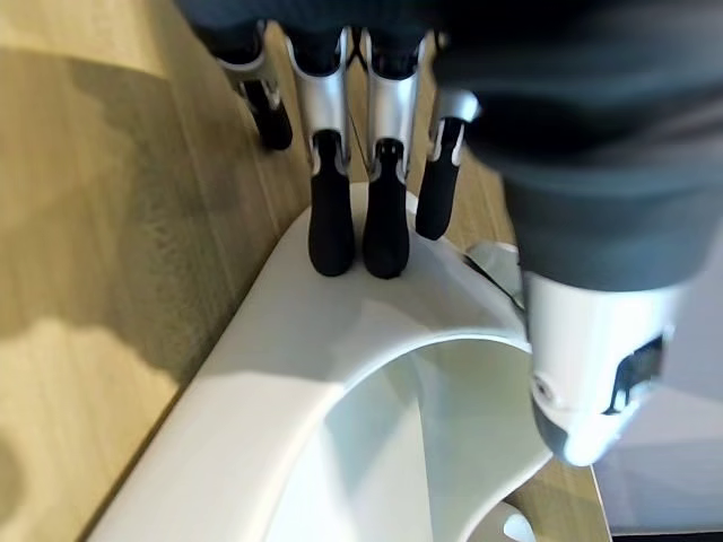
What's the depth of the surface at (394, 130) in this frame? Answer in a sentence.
From the lens, the surface at (394, 130) is about 12.6 centimetres away.
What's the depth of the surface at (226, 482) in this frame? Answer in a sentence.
From the lens, the surface at (226, 482) is about 9.9 centimetres away.
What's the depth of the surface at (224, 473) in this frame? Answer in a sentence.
From the lens, the surface at (224, 473) is about 10.1 centimetres away.
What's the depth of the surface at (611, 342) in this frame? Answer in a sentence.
From the lens, the surface at (611, 342) is about 7.0 centimetres away.
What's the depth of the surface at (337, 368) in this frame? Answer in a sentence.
From the lens, the surface at (337, 368) is about 10.7 centimetres away.
